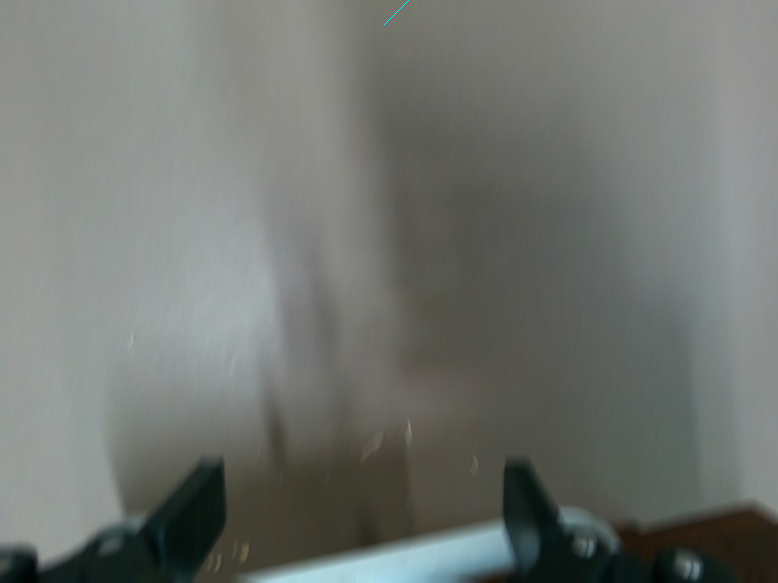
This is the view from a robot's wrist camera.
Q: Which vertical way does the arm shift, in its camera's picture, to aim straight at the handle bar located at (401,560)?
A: down
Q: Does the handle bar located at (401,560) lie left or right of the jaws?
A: right
